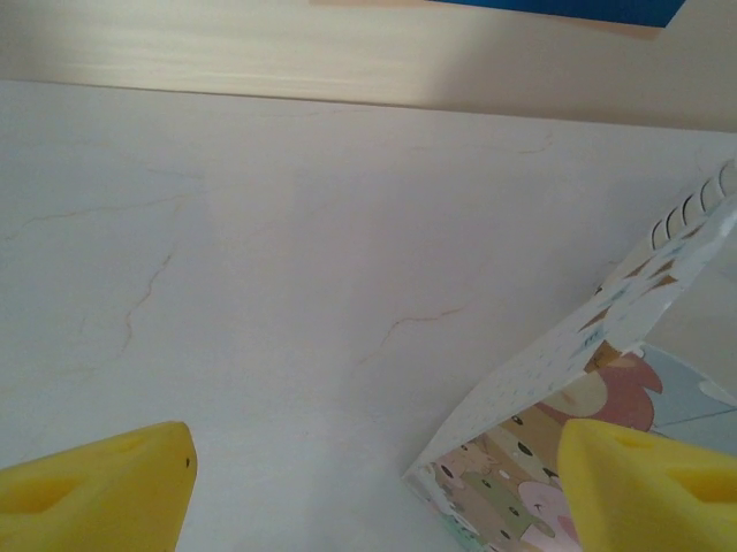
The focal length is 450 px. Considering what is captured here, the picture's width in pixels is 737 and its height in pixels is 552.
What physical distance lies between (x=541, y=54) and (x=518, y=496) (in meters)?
0.504

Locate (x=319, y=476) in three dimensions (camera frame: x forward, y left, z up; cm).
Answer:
(32.7, 3.6, -14.6)

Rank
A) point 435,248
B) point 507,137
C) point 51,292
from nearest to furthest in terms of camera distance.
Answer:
point 51,292 < point 435,248 < point 507,137

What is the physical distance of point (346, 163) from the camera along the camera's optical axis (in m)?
0.494

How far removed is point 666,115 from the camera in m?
0.641

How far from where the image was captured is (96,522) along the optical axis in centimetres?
6.3

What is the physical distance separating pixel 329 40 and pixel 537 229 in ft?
0.993

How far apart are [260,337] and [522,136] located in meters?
0.416

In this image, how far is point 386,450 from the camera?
346 mm

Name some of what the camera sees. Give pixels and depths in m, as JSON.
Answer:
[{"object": "pale marbled counter", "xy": [289, 230], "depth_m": 0.435}]

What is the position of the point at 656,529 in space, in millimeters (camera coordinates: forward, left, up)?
(64, -41, -36)

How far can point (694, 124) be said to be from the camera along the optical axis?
66.5 centimetres

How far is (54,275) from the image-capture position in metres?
0.371

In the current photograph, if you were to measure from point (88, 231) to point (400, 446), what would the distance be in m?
0.325

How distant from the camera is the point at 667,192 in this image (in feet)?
1.855

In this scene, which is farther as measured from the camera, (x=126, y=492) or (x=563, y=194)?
(x=563, y=194)

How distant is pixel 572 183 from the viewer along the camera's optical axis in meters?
0.543

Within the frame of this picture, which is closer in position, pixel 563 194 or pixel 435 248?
pixel 435 248
